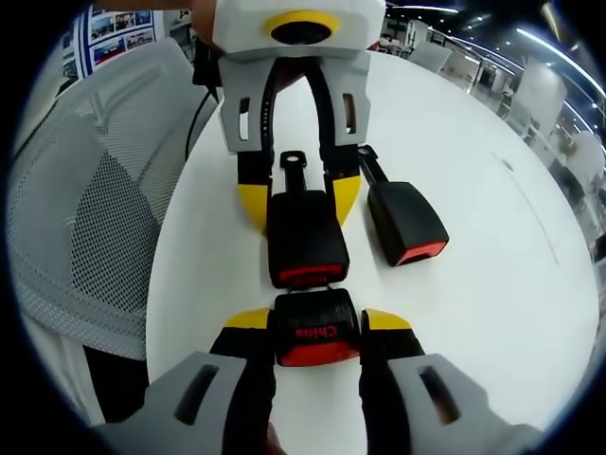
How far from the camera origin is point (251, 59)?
78 mm

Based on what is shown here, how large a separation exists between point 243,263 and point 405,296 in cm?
12.6

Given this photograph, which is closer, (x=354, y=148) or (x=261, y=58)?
(x=261, y=58)

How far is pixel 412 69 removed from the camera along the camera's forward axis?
57.1cm

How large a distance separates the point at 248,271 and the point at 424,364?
126 millimetres

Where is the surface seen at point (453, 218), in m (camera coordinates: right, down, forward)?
(0.159, -0.010, 0.178)

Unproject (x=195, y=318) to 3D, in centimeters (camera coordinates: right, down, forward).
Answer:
(-8.1, 6.5, 11.7)

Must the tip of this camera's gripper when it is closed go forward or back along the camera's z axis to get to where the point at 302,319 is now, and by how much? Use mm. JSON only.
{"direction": "back", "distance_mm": 22}

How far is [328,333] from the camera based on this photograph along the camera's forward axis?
0.320ft

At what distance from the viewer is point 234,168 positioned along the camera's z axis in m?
0.206

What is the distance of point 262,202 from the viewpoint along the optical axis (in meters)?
0.136

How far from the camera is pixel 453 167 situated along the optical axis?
225mm

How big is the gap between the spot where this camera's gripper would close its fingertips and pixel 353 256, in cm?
5.7

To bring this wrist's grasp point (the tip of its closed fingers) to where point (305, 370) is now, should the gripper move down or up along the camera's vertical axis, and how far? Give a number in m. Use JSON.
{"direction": "down", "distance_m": 0.029}

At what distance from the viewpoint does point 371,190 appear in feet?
0.545

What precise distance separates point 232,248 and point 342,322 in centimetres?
10.0

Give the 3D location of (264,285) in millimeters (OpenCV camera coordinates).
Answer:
(-31, 41, 136)

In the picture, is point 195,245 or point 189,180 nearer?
point 195,245

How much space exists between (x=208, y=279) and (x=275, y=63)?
6.01 inches

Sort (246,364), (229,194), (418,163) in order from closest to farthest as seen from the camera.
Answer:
(246,364)
(229,194)
(418,163)

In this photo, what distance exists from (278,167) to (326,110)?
0.329 feet

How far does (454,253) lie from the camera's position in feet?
0.508

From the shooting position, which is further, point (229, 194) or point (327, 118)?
point (229, 194)

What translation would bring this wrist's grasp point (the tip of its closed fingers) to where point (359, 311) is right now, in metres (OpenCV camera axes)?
(0.031, -0.004, 0.002)

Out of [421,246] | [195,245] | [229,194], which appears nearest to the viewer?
[421,246]

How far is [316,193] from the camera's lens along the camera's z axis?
153 millimetres

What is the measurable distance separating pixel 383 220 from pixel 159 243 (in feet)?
0.650
